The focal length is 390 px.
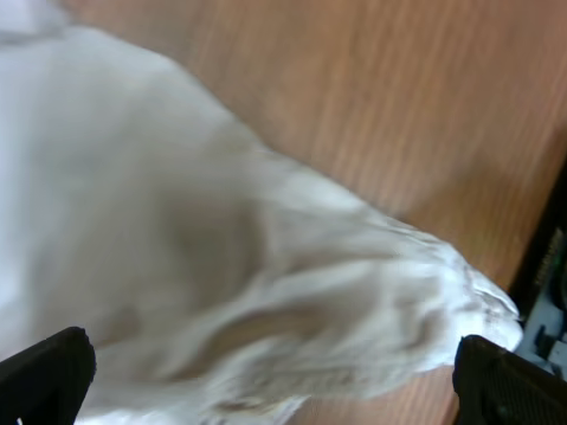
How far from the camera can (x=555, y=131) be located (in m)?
0.300

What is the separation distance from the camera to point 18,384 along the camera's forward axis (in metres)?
0.067

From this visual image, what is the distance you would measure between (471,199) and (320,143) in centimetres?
12.7

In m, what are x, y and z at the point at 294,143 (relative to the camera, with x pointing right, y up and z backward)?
(0.007, 0.044, -0.245)

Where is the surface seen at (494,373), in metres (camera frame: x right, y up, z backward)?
(0.044, -0.034, -0.081)

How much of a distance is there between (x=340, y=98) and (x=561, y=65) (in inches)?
7.21

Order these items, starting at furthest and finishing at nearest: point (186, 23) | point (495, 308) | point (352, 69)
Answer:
point (495, 308)
point (352, 69)
point (186, 23)

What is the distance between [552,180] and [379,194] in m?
0.151

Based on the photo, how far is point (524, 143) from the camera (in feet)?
0.964

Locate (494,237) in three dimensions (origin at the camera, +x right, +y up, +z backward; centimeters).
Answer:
(16.2, -1.9, -29.7)

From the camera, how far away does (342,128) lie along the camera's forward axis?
0.253 meters

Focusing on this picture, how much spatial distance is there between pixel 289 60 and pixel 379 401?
0.823ft

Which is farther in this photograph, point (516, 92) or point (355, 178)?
point (516, 92)

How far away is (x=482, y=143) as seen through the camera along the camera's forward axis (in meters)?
0.284

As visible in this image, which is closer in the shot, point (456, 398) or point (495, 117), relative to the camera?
point (495, 117)

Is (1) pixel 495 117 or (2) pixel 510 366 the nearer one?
(2) pixel 510 366

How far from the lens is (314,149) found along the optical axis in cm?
24.9

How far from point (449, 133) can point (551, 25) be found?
0.115 meters

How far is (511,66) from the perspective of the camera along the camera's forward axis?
0.281 metres

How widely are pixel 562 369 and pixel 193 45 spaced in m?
0.357

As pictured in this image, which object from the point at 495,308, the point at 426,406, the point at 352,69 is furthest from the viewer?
the point at 426,406

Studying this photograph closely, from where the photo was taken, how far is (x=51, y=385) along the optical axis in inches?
3.04

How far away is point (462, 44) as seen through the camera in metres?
0.268
